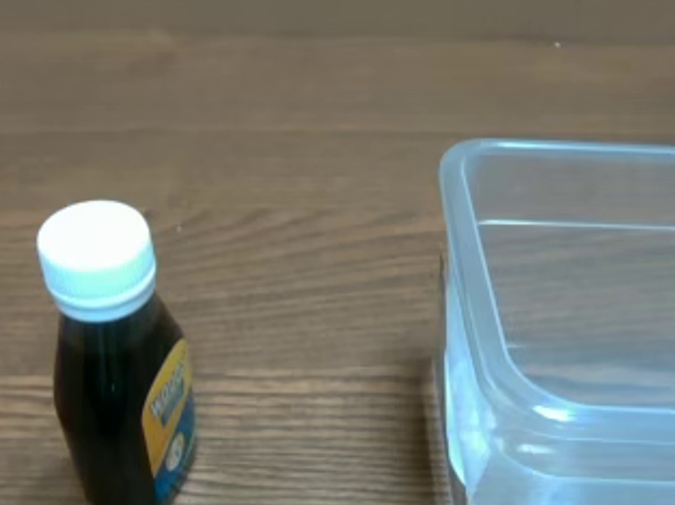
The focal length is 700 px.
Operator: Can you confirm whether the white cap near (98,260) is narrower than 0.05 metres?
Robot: yes
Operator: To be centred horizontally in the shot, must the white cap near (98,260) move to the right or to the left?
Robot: right
